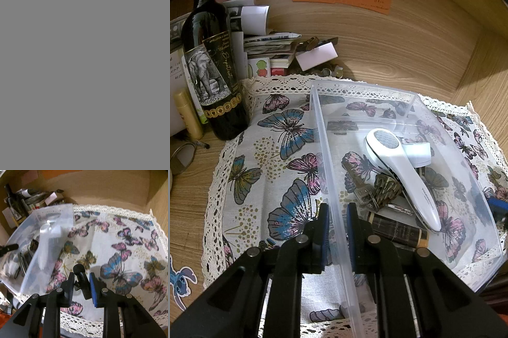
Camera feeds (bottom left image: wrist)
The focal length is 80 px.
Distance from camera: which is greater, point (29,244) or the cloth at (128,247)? My answer is point (29,244).
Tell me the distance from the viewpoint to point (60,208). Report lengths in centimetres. Roughly 22.1 cm.
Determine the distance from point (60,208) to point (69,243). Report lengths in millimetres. That's roughly 124 mm.
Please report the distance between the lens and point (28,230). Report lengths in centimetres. Roughly 23.8 cm.
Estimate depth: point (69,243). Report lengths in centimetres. 21.2 cm or so.
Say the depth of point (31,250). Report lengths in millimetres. I'd say 197 mm.
